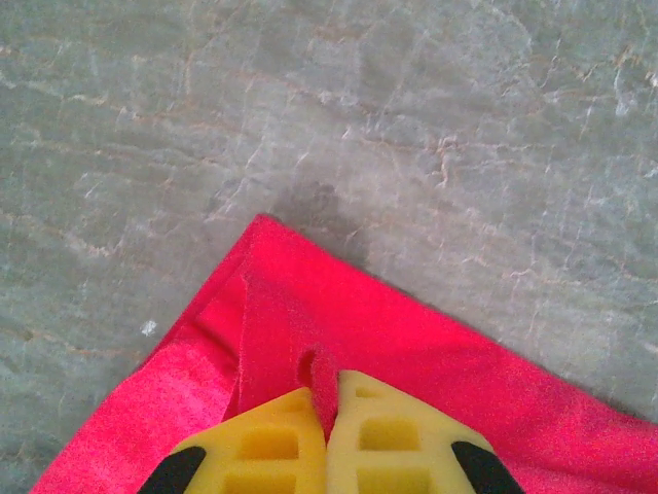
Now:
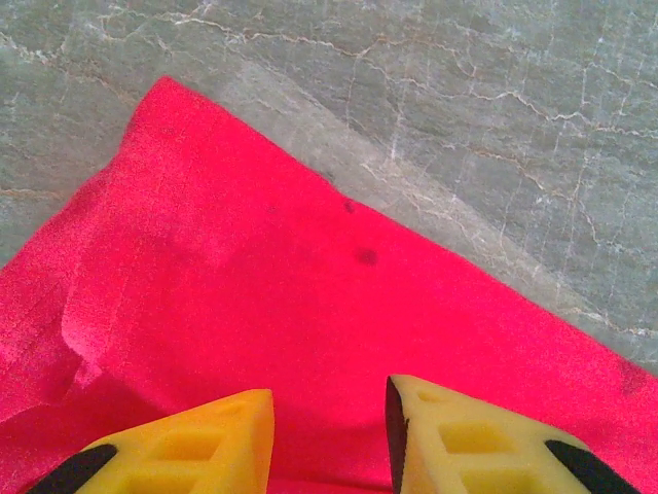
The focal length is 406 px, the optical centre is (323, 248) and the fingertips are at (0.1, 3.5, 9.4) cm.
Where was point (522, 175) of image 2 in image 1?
[485, 321]
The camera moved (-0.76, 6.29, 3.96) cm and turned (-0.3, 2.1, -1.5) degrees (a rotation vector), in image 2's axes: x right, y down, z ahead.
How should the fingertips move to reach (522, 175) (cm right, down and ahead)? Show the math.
In image 1: (485, 321)
Lens distortion: small
Without the rotation = (485, 321) rotated by (0.3, -2.1, 1.5) degrees = (466, 322)
Parallax in y = 322 - 175 = 147 px
Pixels from centre = 322 - 248 = 74 px
Depth = (focal length * move down - pixels from centre * move ahead) / parallax = (406 * 6.29 - 74 * 3.96) / 147 = (2553.74 - 293.04) / 147 = 2260.7 / 147 = 15.4 cm
Right of the camera = (x - centre x) * depth / focal length = (522 - 323) * 15.4 / 406 = 7.5 cm
Down from the camera = (y - centre y) * depth / focal length = (175 - 248) * 15.4 / 406 = -2.8 cm
Offset = (right, down, depth) - fingertips = (7.5, -2.8, 15.4) - (0.1, 3.5, 9.4) = (7.4, -6.3, 6.0) cm
Between the fingers? no
